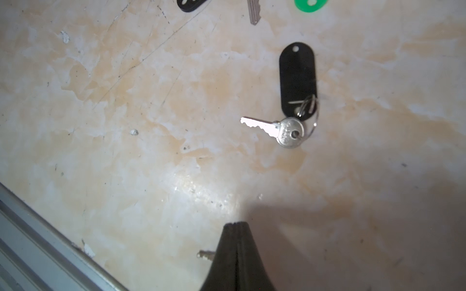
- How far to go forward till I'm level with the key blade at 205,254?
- 0.7 cm from the fingertips.
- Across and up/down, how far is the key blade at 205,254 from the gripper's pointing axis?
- The gripper should go 2.1 cm to the left and 2.9 cm down.
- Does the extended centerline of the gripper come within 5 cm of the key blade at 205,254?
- Yes
